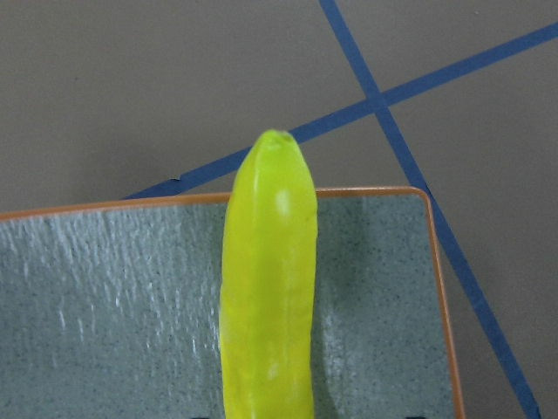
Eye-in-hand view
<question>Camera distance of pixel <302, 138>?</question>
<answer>Roughly 0.251 meters</answer>
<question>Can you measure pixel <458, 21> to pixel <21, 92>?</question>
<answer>Roughly 0.283 meters</answer>
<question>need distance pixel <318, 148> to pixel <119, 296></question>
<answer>Roughly 0.144 meters</answer>
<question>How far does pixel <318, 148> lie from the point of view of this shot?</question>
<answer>Roughly 0.251 meters</answer>
